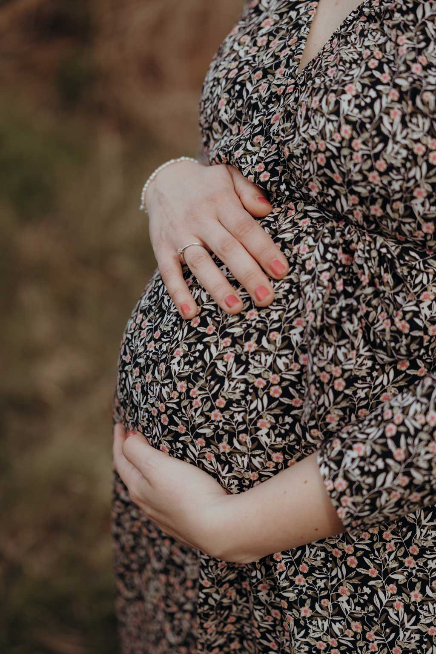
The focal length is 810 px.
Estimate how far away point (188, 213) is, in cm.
67.5
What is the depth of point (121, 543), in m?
0.80
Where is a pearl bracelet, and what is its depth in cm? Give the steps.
Pixel: (155, 174)
Edges: (139, 207), (192, 157)
Size in pixels = √((192 − 139)² + (207 − 157)²) = 73 px
True size ≈ 6.8 cm
Distance = focal length × true size / size in pixels = 810 × 6.8 / 73 = 75.5 cm
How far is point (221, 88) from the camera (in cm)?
66.4
